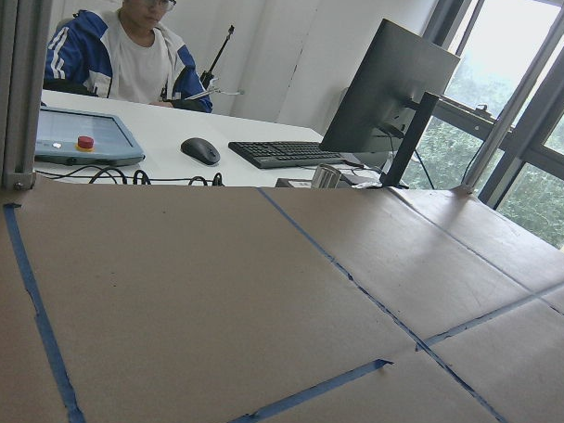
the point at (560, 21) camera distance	1073 mm
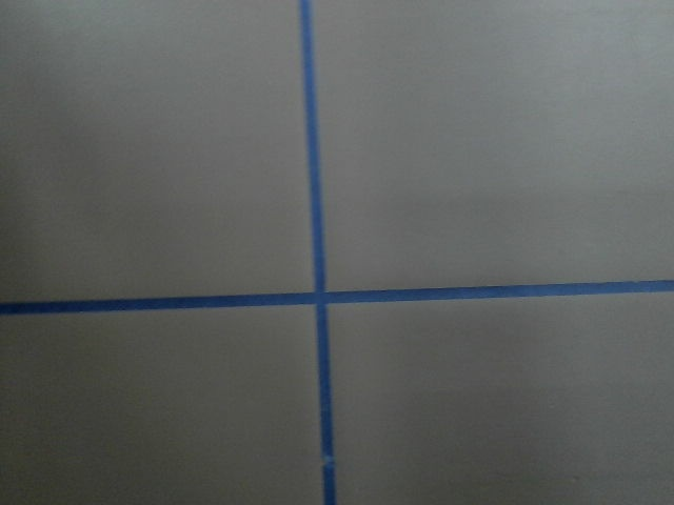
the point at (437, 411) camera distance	407 mm
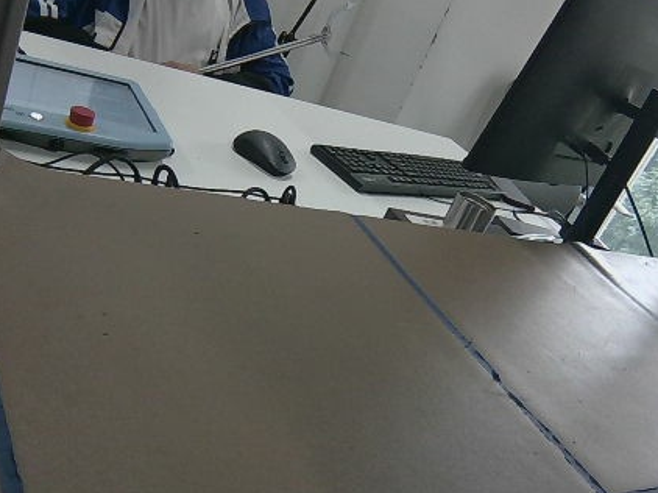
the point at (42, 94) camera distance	927 mm
